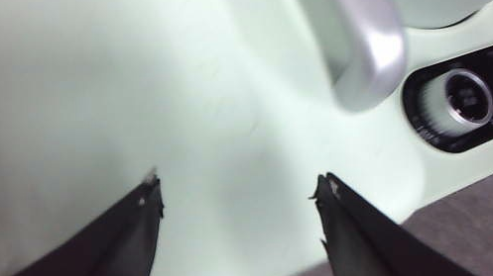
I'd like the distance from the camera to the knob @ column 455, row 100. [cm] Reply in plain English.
The distance from the camera to the knob @ column 455, row 100 is 23.8 cm.
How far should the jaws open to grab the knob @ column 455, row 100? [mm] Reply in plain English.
For the knob @ column 455, row 100, the width is 38 mm.
